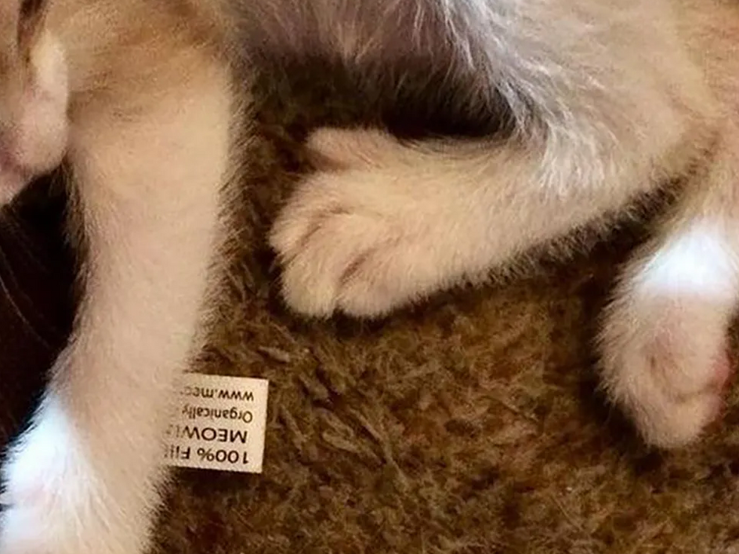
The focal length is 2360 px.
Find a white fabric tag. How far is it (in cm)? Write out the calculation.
Pixel: (219, 424)
Edges: (178, 468), (260, 380)
Span in the image = √((260 - 178)² + (468 - 380)²) = 120 px
Actual span ≈ 2.2 cm
Depth = focal length · actual span / span in the image = 2360 · 2.2 / 120 = 43.3 cm
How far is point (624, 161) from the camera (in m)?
0.408
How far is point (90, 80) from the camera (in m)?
0.384
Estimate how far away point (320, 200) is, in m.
0.418
